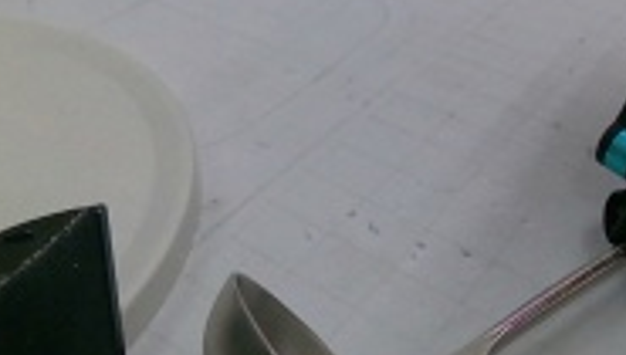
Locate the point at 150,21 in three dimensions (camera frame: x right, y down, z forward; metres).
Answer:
(-0.070, -0.068, 0.333)

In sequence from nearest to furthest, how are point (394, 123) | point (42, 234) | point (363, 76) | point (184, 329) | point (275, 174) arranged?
point (42, 234) → point (184, 329) → point (275, 174) → point (394, 123) → point (363, 76)

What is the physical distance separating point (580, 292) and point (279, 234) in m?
0.094

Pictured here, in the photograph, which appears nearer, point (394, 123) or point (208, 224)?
point (208, 224)

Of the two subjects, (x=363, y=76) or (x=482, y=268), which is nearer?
(x=482, y=268)

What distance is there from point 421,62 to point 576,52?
0.237 ft

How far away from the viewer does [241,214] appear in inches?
9.38

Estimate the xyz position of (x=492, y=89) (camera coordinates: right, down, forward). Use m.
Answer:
(0.073, -0.036, 0.294)

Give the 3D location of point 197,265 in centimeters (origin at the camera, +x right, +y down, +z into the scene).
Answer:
(-3.3, 2.6, 22.2)

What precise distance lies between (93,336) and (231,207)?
150mm

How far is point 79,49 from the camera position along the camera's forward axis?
29.4 cm

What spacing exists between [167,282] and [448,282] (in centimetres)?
8.1

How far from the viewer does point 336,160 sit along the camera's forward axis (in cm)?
25.9

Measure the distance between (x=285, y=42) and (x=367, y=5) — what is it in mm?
52

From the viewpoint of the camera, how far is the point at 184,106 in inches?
11.19

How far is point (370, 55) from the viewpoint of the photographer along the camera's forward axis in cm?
31.3

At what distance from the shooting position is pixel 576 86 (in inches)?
11.66

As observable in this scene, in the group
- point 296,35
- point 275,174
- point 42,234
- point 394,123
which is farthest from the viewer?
point 296,35

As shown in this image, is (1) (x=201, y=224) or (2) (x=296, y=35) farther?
(2) (x=296, y=35)

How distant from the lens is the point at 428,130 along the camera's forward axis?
0.273 m

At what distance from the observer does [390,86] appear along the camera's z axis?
11.62 inches

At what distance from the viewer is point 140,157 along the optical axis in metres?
0.246

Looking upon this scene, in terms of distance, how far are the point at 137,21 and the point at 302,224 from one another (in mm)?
147
